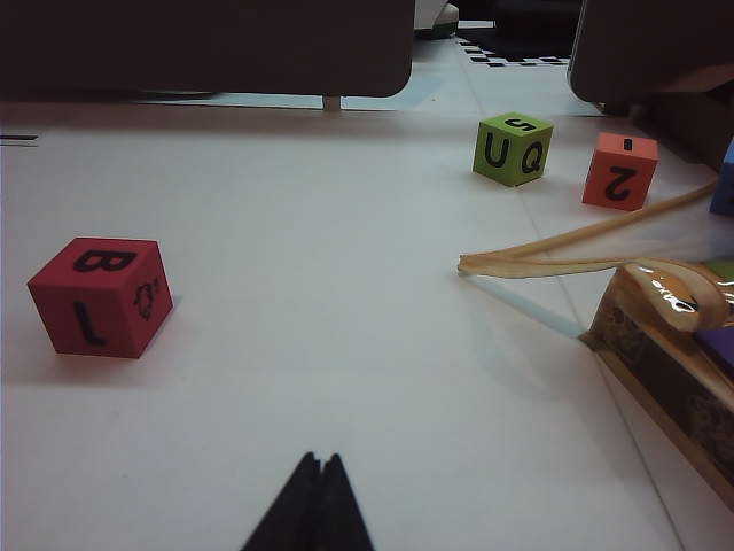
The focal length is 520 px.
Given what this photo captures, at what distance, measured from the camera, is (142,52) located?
2.092ft

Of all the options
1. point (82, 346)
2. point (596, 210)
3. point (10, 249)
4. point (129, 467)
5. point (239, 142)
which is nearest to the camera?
point (129, 467)

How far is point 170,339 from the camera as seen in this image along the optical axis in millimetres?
319

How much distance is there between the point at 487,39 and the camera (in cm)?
105.5

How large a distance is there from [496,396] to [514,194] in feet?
0.858

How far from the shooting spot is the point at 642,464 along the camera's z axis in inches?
9.99

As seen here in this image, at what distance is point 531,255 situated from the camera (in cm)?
40.2

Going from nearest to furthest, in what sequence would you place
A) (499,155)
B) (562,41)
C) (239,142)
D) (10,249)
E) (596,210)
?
(10,249) < (596,210) < (499,155) < (239,142) < (562,41)

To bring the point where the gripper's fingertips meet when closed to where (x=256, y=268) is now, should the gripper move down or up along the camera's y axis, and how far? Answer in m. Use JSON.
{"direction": "up", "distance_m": 0.041}

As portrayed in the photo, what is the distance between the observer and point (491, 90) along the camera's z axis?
786mm

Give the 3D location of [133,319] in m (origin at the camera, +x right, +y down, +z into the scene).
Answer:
(-0.136, 0.026, 0.296)

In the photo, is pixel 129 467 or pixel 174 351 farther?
pixel 174 351

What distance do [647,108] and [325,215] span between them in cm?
47.7

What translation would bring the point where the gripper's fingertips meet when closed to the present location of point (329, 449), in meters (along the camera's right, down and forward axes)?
(-0.013, 0.049, 0.161)

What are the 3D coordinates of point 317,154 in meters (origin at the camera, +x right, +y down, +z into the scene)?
(-0.061, -0.129, 0.565)

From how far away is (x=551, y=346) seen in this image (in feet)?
1.055

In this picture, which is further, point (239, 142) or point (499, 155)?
point (239, 142)

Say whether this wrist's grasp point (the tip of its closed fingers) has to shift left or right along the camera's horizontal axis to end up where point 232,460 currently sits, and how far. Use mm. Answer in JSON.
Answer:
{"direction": "left", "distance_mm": 58}

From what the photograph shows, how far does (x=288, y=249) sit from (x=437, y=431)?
19.8cm

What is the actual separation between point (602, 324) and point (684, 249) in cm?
16.1

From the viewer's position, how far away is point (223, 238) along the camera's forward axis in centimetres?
41.7

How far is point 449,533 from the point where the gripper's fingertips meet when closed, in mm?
153

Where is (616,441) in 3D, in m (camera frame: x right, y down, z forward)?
(0.123, 0.084, 0.265)

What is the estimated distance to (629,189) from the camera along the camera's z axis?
1.531 ft

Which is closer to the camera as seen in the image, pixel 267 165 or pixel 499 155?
pixel 499 155

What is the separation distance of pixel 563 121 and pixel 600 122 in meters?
0.047

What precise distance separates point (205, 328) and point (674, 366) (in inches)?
10.34
